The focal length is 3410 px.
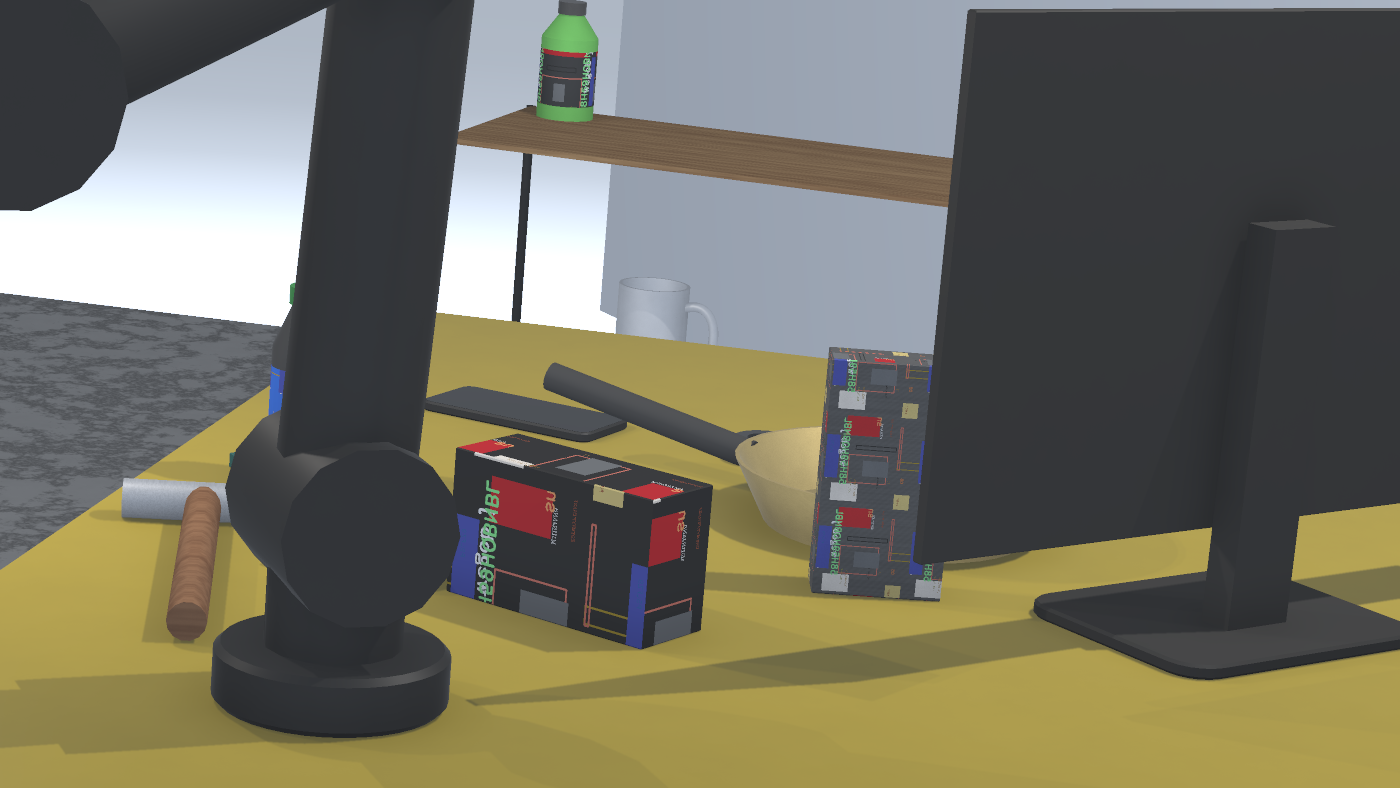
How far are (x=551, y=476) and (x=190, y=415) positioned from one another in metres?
4.319

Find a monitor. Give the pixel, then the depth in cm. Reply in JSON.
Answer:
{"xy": [1172, 315], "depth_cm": 219.2}

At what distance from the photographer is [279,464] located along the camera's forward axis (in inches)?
76.27

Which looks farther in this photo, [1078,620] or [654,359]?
[654,359]

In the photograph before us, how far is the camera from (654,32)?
7.371 meters

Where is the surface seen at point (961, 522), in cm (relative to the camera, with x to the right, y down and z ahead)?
(16.3, 8.0, 212.4)

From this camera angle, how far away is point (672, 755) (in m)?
1.950

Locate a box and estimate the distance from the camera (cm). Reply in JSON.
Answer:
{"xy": [872, 477], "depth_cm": 227.9}

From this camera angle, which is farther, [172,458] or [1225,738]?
[172,458]

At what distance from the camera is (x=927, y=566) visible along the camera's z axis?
2294 mm

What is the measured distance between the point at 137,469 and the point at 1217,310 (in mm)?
4000

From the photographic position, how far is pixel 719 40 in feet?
23.377

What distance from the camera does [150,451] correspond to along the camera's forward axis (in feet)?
20.058

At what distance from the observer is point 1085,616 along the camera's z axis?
2260mm

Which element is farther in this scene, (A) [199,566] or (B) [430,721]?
(A) [199,566]

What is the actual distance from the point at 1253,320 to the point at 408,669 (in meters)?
0.624

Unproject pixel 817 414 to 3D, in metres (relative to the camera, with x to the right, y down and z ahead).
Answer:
(0.097, 0.017, 2.811)

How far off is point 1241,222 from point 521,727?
23.44 inches

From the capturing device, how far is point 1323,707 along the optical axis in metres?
2.140
